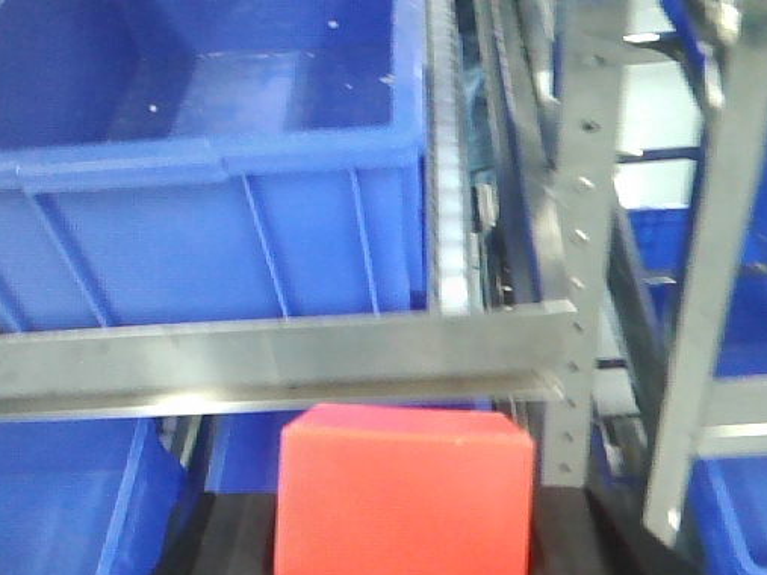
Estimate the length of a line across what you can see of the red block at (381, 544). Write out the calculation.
Actual size ≈ 3.4 cm
Edge pixels: (276, 539), (526, 552)
Apparent size = √((526 − 276)² + (552 − 539)²) = 250 px
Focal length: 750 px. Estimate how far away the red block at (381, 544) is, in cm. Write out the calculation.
Distance from the camera = focal length × actual size / apparent size = 750 × 3.4 / 250 = 10.2 cm
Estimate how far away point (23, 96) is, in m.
0.63
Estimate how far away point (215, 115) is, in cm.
79.2
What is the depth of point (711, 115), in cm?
54.7
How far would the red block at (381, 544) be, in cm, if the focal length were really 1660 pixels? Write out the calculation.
Distance from the camera = focal length × actual size / apparent size = 1660 × 3.4 / 250 = 22.6 cm
